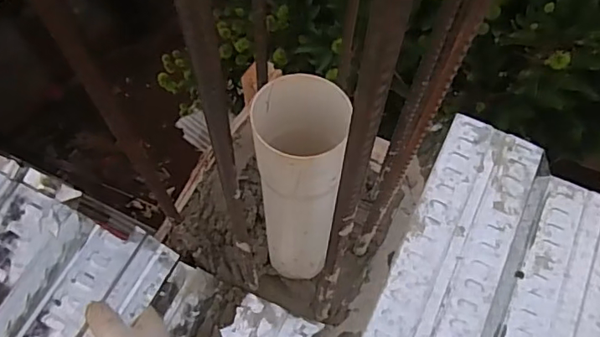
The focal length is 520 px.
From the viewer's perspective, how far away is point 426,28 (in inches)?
54.08

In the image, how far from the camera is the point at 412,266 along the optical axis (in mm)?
653

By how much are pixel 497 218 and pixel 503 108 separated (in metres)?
0.671

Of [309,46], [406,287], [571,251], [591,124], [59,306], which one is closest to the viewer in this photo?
[59,306]

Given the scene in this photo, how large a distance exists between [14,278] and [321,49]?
1.076 meters

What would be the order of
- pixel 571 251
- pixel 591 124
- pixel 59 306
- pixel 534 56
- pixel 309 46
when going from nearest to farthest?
pixel 59 306, pixel 571 251, pixel 534 56, pixel 591 124, pixel 309 46

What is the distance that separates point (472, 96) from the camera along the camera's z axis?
1.399 metres

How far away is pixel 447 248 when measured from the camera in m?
0.669

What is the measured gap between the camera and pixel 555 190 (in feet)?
2.530

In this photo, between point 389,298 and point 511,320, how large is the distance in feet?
0.590

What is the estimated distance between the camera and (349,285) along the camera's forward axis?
66.5 centimetres

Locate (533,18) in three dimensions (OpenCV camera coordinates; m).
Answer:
(0.488, -0.313, 1.092)

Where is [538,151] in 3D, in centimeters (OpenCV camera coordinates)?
(33.6, -2.4, 73.6)

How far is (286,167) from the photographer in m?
0.401

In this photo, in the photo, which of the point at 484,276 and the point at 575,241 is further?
the point at 575,241

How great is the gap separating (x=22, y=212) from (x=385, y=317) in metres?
0.444

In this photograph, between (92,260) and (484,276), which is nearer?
(92,260)

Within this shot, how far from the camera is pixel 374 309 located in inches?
24.92

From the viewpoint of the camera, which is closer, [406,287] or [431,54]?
[406,287]

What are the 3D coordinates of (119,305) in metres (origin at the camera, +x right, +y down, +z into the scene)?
(-0.206, 0.157, 0.596)

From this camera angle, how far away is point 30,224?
61.4 cm

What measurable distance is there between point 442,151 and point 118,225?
0.439m

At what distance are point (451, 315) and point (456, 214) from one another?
0.135m
